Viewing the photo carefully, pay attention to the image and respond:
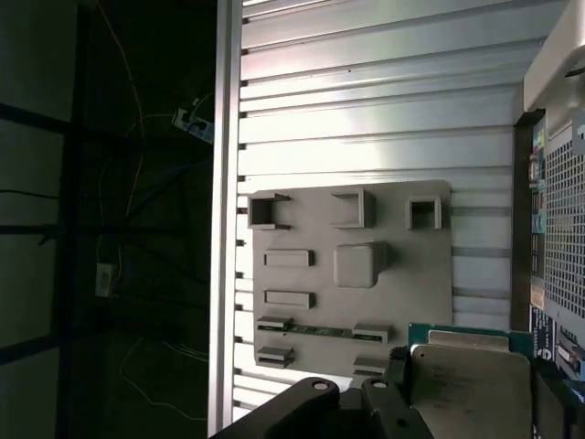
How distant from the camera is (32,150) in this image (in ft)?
4.770

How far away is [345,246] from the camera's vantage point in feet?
0.787

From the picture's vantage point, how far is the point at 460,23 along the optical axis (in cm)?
31.8

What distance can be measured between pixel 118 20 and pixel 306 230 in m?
1.828

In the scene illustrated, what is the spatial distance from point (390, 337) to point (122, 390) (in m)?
1.696

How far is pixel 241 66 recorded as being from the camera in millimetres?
430

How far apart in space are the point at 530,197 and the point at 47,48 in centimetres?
184.3

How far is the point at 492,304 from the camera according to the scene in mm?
308

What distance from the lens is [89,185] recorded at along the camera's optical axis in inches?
66.27

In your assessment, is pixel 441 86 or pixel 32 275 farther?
pixel 32 275

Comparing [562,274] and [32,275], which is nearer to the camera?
[562,274]

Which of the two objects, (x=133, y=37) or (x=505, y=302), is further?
(x=133, y=37)

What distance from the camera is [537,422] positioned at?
14.0 cm

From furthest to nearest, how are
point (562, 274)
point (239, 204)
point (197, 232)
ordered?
1. point (197, 232)
2. point (239, 204)
3. point (562, 274)

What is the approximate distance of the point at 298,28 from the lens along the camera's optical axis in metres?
0.393

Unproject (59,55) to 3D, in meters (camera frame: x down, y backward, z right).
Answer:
(-0.731, -1.531, -0.987)

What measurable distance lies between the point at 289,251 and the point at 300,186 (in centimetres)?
7.3

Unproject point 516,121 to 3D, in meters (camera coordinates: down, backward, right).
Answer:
(-0.085, -0.291, 0.183)

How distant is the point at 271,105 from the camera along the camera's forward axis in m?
0.410

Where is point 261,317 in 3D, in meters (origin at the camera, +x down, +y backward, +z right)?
(0.101, -0.400, -0.032)

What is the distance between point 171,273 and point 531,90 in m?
1.473

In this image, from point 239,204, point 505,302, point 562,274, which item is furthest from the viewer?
point 239,204

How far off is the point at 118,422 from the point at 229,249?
5.489 ft
